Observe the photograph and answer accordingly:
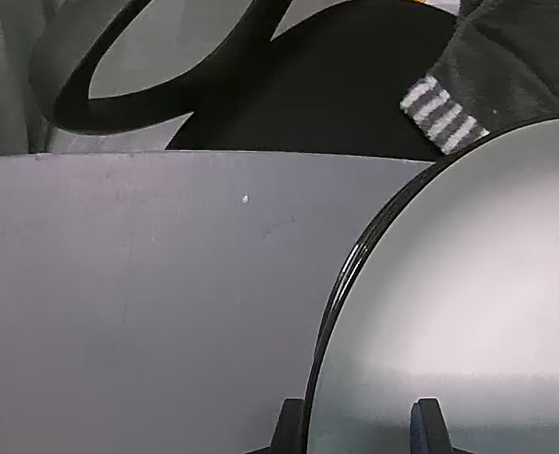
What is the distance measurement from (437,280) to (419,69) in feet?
1.08

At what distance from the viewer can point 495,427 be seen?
0.365 feet

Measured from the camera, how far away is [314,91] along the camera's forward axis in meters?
0.39

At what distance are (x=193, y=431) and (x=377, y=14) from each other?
386 mm

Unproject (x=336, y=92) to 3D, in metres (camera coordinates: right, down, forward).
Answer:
(0.045, -0.113, 0.388)

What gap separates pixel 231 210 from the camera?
0.16 meters

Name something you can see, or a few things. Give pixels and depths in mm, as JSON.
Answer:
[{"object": "grey table", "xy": [85, 270], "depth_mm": 154}, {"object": "black office chair", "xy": [281, 72], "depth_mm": 392}]

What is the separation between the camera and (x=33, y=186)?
0.519ft

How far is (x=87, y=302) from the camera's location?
0.15m

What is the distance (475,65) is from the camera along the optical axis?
14.64 inches

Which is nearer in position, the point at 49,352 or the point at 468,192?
the point at 468,192

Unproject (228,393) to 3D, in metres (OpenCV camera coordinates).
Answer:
(-0.018, 0.053, 0.149)

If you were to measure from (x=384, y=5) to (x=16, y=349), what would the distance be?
405 millimetres

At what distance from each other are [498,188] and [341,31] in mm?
335

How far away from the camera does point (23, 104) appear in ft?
2.32

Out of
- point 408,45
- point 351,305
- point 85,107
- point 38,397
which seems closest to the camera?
point 351,305

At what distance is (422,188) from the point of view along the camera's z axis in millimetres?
103

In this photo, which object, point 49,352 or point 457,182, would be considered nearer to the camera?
point 457,182
